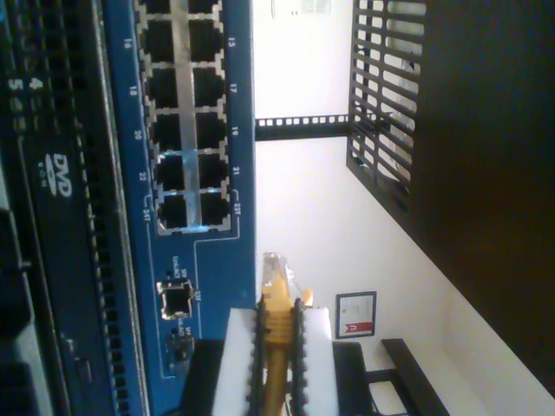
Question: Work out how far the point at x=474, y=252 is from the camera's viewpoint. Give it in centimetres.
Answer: It's 35.1 centimetres away.

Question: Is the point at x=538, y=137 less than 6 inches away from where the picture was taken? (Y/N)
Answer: N

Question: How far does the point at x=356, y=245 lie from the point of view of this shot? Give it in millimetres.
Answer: Looks like 4242 millimetres.

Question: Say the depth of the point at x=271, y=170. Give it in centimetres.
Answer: That's 338.8 centimetres.

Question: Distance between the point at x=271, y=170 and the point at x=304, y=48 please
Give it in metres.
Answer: It comes to 1.190 metres.

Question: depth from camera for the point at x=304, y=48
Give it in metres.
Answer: It's roughly 2.301 metres from the lens.

